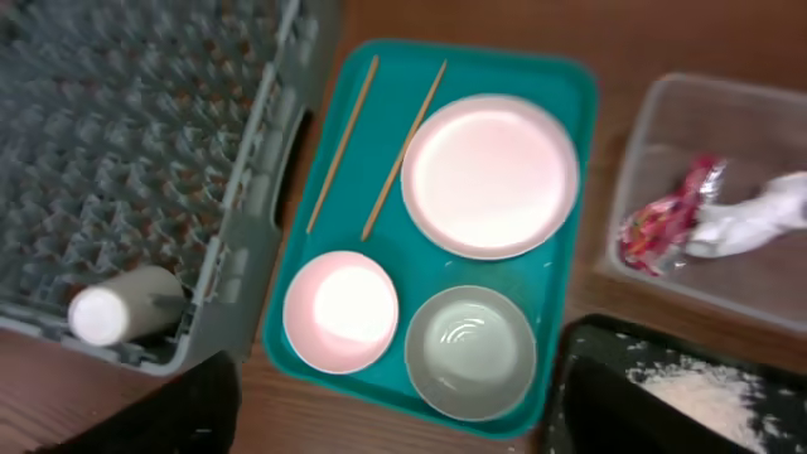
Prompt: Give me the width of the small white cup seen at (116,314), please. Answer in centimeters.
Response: approximately 6.3 centimeters

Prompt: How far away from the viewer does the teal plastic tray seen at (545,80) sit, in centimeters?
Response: approximately 48.0 centimeters

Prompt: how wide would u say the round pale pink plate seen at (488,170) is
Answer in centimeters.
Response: approximately 18.8 centimeters

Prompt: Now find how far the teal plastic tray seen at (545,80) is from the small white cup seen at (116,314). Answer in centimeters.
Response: approximately 51.8 centimeters

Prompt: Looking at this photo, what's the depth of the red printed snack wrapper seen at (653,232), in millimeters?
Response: approximately 405 millimeters

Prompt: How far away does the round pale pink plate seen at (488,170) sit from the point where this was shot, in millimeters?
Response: approximately 461 millimeters

